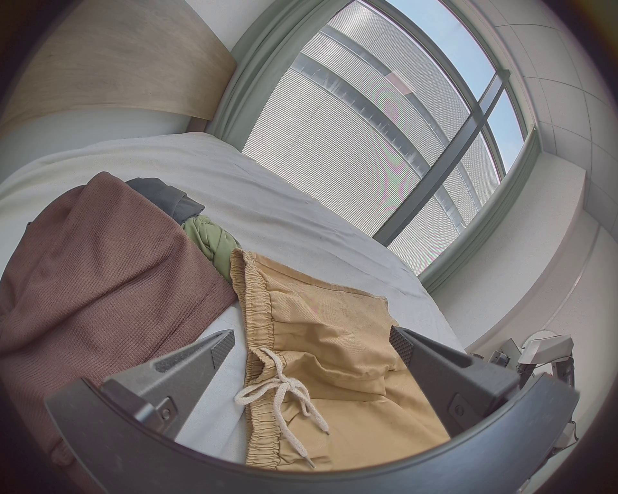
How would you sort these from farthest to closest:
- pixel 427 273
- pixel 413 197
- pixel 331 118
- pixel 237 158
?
1. pixel 427 273
2. pixel 413 197
3. pixel 331 118
4. pixel 237 158

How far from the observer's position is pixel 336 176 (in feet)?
3.845

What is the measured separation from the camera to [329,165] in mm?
1123

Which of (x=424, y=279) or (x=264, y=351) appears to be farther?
(x=424, y=279)

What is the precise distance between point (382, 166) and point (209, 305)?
4.592 feet

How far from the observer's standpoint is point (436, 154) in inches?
44.21

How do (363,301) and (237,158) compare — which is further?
(237,158)

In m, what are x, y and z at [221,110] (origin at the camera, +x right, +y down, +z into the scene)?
(-0.516, -0.813, 0.739)

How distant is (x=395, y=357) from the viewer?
222 millimetres

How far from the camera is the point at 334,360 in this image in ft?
0.587

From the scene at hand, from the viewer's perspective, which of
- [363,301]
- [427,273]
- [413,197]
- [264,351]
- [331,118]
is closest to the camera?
[264,351]

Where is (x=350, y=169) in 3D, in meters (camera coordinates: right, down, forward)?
(0.306, -0.578, 1.157)

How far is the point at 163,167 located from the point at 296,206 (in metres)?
0.501

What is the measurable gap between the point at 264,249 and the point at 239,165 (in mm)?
555

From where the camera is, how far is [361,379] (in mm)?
181

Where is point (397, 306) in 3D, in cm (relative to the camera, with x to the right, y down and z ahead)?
(33.1, 21.8, 55.6)

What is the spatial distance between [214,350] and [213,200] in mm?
379

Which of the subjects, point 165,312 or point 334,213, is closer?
point 165,312

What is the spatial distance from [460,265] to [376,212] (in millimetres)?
1260

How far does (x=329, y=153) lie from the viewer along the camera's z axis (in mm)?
1074

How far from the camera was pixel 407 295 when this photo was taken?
726 mm

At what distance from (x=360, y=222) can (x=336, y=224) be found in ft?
1.961

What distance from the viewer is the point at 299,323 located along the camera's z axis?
0.182 meters
